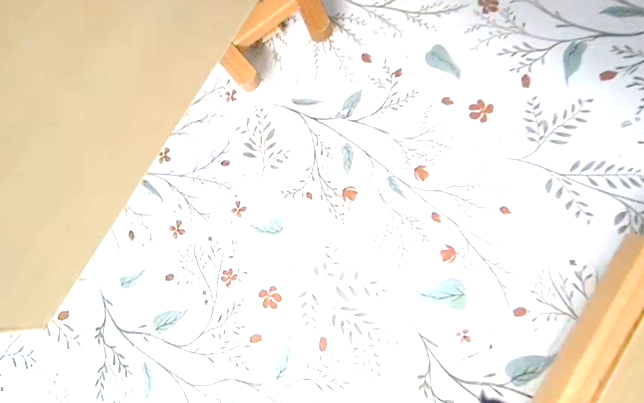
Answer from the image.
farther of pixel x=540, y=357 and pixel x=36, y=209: pixel x=540, y=357
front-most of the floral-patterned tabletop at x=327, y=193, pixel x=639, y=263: pixel x=639, y=263
